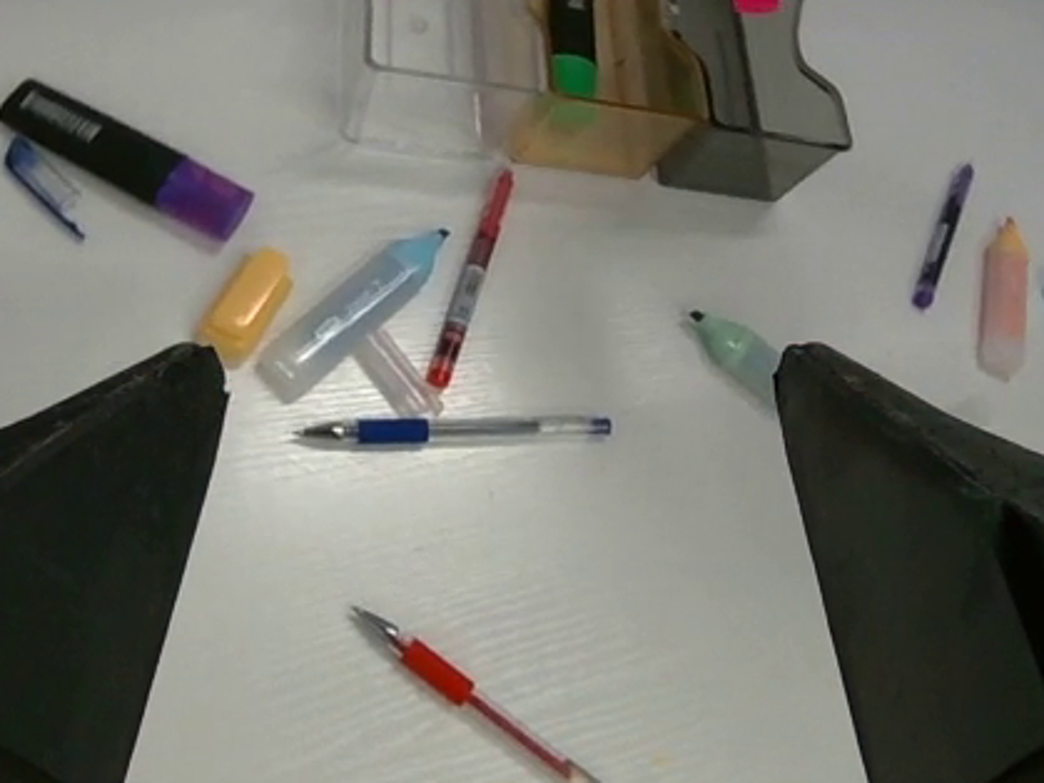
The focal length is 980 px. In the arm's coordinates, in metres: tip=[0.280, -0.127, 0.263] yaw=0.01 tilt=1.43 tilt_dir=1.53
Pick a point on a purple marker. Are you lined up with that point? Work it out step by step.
Purple marker: at (83, 135)
Where the gripper would land, going straight down: (292, 629)
Offset right in the image: about -0.109 m
Offset up in the image: about 0.182 m
Image right, in the arm's axes = (cos(yaw), sin(yaw)) = (cos(0.01), sin(0.01)) = (1.000, 0.010)
Image up, in the arm's axes = (-sin(yaw), cos(yaw)) = (-0.010, 1.000)
Move = offset right * image right + offset up * image up = -0.109 * (1.000, 0.010) + 0.182 * (-0.010, 1.000) = (-0.111, 0.181) m
New position = tip + move = (0.280, -0.127) + (-0.111, 0.181) = (0.169, 0.054) m
Distance to move = sqrt((-0.111)^2 + 0.181^2) = 0.212 m
Lined up (within 0.02 m)? 0.212 >= 0.02, so no
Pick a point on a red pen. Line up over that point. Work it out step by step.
Red pen: at (482, 253)
Where the gripper would land, going straight down: (292, 629)
Offset right in the image: about 0.065 m
Offset up in the image: about 0.164 m
Image right, in the arm's axes = (cos(yaw), sin(yaw)) = (cos(0.01), sin(0.01)) = (1.000, 0.010)
Image up, in the arm's axes = (-sin(yaw), cos(yaw)) = (-0.010, 1.000)
Move = offset right * image right + offset up * image up = 0.065 * (1.000, 0.010) + 0.164 * (-0.010, 1.000) = (0.063, 0.165) m
New position = tip + move = (0.280, -0.127) + (0.063, 0.165) = (0.343, 0.038) m
Distance to move = sqrt(0.063^2 + 0.165^2) = 0.177 m
Lined up to begin with (within 0.02 m)? 0.177 >= 0.02, so no
